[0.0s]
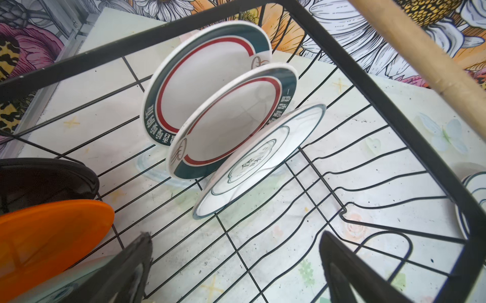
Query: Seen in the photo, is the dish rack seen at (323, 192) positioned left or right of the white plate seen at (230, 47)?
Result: right
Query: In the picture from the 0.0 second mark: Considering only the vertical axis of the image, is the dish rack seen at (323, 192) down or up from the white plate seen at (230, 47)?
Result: down
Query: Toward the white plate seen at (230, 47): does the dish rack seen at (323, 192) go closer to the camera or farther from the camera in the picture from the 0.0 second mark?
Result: closer
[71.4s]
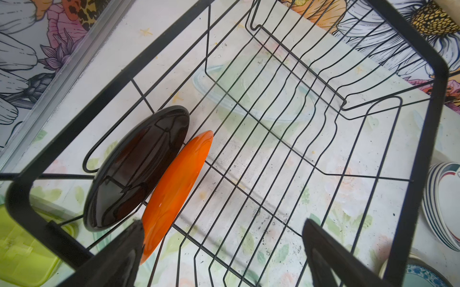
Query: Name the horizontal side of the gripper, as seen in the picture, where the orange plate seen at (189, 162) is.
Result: left
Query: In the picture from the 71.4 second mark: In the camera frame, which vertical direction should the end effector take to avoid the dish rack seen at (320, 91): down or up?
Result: down
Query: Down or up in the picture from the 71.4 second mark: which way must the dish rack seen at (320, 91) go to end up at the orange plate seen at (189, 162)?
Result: down
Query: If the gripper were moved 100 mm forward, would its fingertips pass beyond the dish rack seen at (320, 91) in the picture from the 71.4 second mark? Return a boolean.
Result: false
